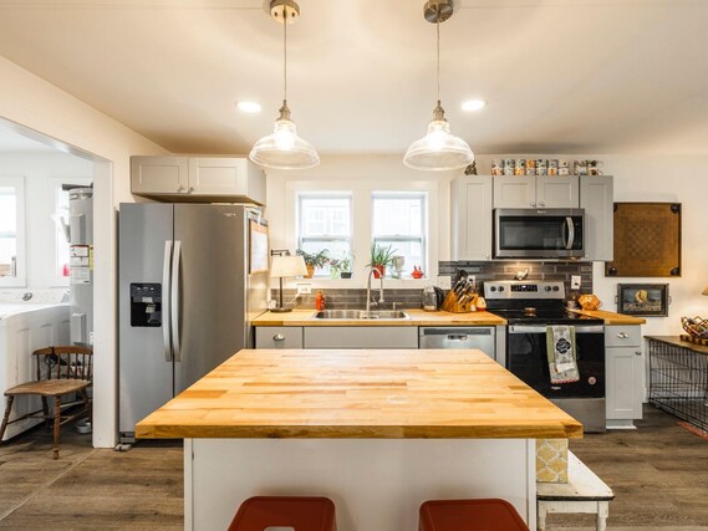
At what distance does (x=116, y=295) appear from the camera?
2.88 metres

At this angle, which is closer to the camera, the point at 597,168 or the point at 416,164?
the point at 416,164

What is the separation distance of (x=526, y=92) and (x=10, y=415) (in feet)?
14.3

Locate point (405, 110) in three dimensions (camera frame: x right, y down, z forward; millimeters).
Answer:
(360, -1092, 2613)

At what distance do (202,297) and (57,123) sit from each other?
1.41 m

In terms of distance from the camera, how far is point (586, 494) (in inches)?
51.4

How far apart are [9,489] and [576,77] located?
13.8ft

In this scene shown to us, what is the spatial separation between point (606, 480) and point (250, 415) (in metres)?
2.44

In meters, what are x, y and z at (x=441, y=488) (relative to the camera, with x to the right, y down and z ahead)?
(0.29, 0.75, 1.25)

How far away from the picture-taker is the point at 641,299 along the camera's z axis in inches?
140

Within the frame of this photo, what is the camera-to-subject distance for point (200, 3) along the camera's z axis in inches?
61.2

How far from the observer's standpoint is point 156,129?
10.0 ft

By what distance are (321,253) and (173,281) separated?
143 cm

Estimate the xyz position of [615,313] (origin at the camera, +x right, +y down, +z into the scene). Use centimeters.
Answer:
(235, 44, 332)

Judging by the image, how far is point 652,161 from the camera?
3.59 m

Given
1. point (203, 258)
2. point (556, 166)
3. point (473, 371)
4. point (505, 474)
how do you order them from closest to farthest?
point (505, 474) → point (473, 371) → point (203, 258) → point (556, 166)

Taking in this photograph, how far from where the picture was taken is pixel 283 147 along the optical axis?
1.60 metres

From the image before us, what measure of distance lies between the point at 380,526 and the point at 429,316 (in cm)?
204

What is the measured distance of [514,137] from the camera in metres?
3.19

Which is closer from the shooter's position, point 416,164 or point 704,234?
point 416,164

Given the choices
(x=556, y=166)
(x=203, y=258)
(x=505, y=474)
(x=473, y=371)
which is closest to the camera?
(x=505, y=474)

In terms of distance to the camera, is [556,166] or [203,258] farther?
[556,166]

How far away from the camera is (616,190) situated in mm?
3595
